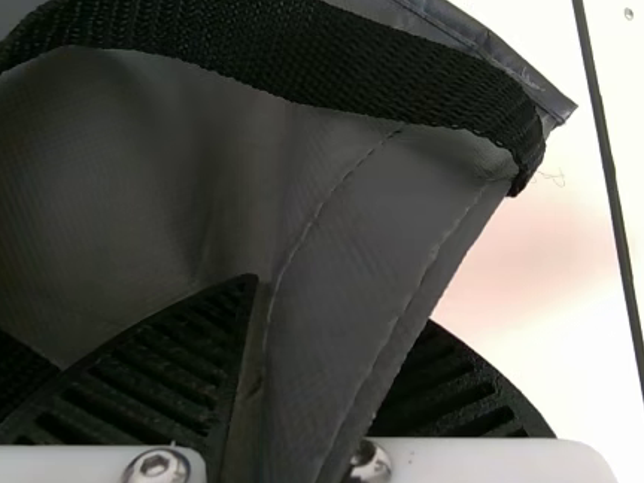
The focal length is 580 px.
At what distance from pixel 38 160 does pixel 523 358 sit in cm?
36.0

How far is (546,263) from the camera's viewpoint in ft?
1.55

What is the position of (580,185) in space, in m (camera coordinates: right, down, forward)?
(0.230, -0.050, 0.513)

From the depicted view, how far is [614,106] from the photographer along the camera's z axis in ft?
1.83

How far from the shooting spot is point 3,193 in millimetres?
244

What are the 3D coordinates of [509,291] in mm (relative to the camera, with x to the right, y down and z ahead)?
(144, 38, 446)

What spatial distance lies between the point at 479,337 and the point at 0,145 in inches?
12.87

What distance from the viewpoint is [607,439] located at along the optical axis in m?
0.48

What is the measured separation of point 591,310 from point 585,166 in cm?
13.1

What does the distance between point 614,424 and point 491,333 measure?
0.16m

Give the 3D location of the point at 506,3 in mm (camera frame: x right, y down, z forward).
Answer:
(158, -205, 495)

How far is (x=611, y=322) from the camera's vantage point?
0.51 metres

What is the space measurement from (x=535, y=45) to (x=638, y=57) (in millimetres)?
166

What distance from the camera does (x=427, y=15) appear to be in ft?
1.28

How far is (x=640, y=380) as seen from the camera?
51.7cm

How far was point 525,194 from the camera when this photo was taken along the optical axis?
47.4 cm

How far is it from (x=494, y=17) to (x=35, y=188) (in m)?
0.39

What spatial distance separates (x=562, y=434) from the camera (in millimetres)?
453

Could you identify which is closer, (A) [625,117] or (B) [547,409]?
(B) [547,409]
